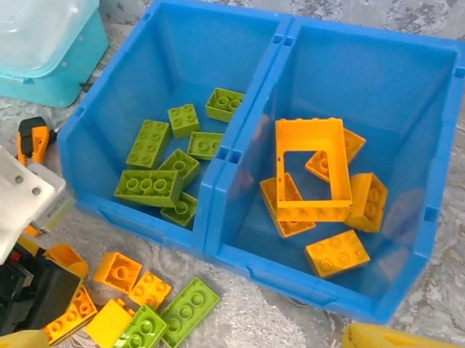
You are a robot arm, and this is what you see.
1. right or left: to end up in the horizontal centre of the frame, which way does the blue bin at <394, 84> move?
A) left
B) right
A
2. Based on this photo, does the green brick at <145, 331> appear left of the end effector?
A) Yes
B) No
A
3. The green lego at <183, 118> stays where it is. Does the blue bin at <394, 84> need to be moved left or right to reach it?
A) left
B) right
A
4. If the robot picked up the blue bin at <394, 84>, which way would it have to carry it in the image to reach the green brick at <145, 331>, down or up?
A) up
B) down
B
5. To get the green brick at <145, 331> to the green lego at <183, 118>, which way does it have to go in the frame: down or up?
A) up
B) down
A
